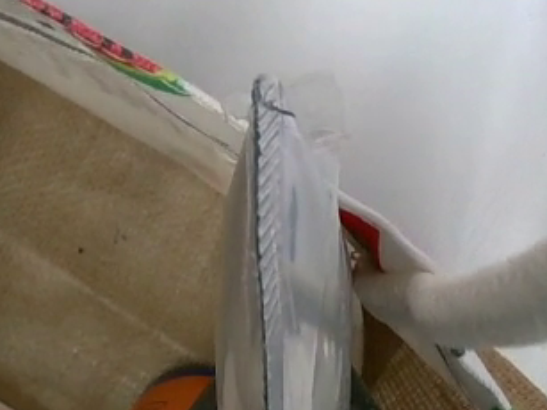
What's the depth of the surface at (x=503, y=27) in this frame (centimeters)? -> 26.2
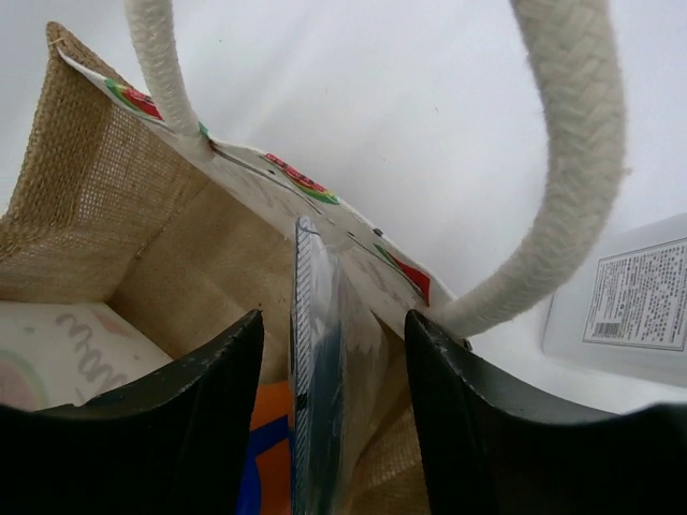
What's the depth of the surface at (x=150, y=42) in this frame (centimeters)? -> 11.1
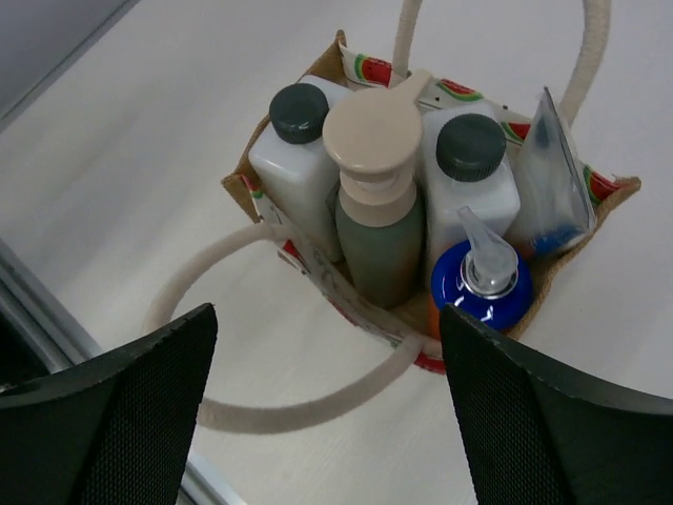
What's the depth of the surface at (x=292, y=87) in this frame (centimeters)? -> 24.6
